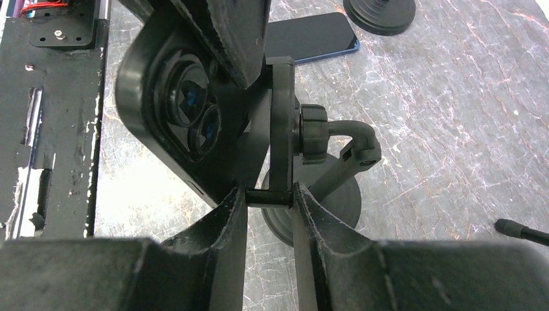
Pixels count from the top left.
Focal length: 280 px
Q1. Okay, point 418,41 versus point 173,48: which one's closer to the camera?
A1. point 173,48

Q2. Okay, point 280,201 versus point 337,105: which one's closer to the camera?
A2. point 280,201

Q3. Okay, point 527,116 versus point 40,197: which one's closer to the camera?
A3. point 40,197

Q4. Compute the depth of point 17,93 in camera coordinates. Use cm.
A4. 31.8

